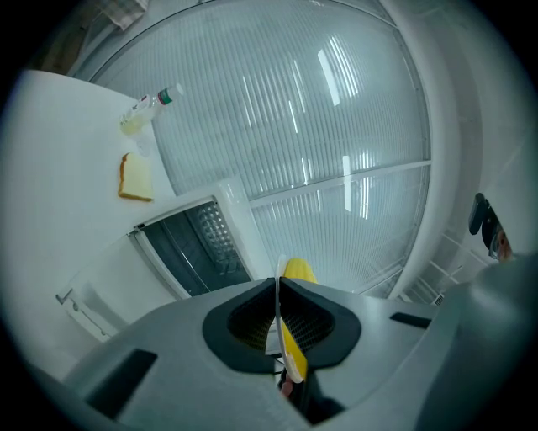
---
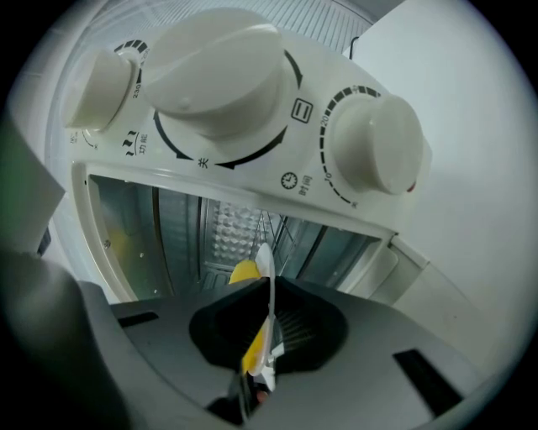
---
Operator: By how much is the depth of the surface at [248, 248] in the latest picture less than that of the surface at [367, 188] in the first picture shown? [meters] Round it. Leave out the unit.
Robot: 0.18
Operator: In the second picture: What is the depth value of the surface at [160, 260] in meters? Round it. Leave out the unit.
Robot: 0.12
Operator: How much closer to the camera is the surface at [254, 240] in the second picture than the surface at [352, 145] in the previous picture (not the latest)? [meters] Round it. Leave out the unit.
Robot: 0.10
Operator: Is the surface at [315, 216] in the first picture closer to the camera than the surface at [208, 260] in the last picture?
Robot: No.
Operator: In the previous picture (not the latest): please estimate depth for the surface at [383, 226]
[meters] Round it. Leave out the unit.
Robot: 0.66
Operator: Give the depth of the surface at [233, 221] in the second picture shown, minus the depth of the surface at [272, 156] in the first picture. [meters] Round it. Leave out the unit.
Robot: -0.13
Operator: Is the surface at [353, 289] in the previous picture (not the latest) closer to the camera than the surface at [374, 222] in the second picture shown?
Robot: No.
